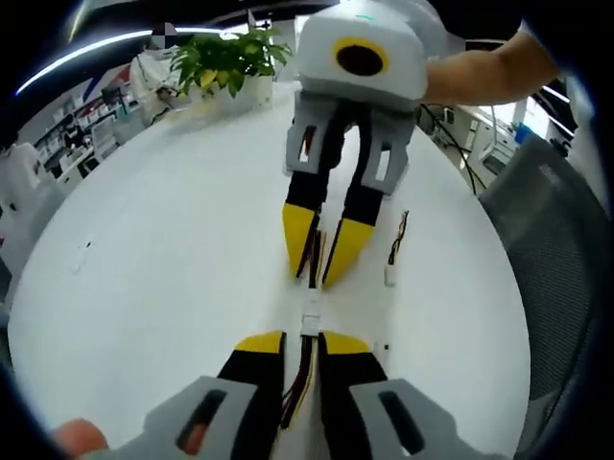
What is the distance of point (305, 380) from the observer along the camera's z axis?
10.4cm

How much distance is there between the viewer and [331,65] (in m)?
0.080

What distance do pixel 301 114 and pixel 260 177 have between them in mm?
149

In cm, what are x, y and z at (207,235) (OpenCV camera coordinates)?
(-10.0, -0.3, 18.9)

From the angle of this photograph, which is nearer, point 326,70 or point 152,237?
point 326,70

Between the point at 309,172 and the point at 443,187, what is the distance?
0.244 meters

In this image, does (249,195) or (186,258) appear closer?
(186,258)

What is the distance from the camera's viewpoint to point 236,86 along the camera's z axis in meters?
0.424

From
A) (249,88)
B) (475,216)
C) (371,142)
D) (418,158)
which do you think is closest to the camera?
(371,142)

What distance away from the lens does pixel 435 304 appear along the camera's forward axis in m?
0.136

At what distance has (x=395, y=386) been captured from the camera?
1.93 inches

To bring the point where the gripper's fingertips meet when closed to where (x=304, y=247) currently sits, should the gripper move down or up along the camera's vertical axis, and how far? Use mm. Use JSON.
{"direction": "up", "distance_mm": 44}

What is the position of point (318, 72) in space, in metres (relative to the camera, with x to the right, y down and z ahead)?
(0.008, -0.095, 0.087)

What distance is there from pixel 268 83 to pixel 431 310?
67.3 cm

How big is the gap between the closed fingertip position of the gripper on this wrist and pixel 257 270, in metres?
0.058

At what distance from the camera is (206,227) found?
0.643 ft

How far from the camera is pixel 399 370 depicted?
0.347ft

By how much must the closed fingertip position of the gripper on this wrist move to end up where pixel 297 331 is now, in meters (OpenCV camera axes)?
(-0.003, 0.014, 0.005)

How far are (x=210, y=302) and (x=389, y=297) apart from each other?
140mm

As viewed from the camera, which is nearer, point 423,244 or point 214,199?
point 423,244

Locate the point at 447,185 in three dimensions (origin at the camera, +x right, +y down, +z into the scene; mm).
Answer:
(222, -82, 253)

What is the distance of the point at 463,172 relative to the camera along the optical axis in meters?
1.861

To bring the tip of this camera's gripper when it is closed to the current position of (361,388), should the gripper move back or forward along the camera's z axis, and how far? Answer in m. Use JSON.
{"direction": "back", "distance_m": 0.072}

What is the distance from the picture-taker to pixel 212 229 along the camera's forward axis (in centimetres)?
19.4

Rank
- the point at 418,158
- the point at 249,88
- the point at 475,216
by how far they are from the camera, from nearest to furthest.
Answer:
the point at 475,216 < the point at 418,158 < the point at 249,88

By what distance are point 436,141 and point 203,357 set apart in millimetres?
3442

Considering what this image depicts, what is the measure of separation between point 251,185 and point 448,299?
0.817 feet
